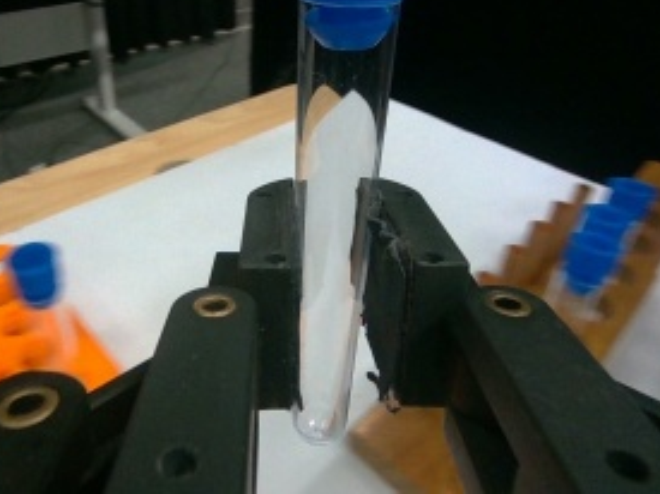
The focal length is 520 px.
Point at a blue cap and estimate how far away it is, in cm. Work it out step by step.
Pixel: (32, 260)
Opposite edges: (32, 243), (32, 305)
Size in the image = 305 - 243 = 62 px
Real size ≈ 2.1 cm
Depth = focal length * real size / size in the image = 520 * 2.1 / 62 = 17.6 cm
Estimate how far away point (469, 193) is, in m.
0.437
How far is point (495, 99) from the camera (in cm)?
97.6
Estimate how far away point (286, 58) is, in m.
1.535
